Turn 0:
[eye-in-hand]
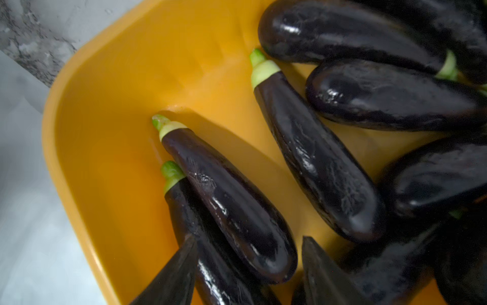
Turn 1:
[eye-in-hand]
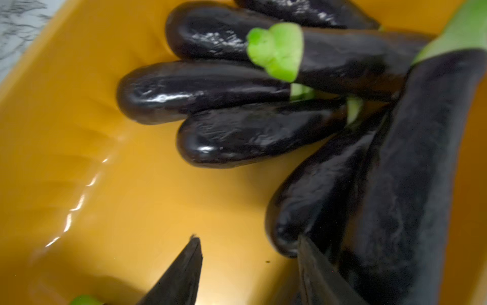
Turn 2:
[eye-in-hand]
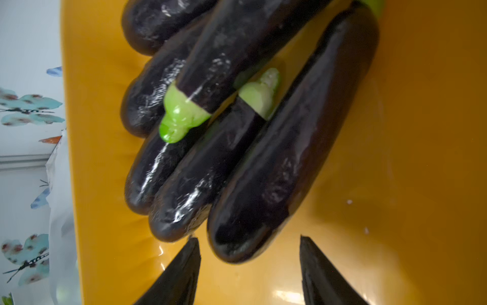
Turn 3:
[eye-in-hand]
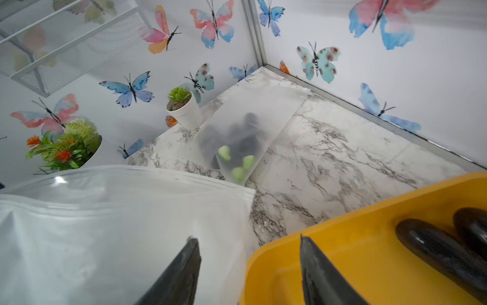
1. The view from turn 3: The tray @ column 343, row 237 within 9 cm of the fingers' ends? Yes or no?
No
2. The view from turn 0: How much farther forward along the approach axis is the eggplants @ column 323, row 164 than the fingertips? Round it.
Roughly 4 cm
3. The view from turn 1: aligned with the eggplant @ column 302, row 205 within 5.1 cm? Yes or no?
Yes
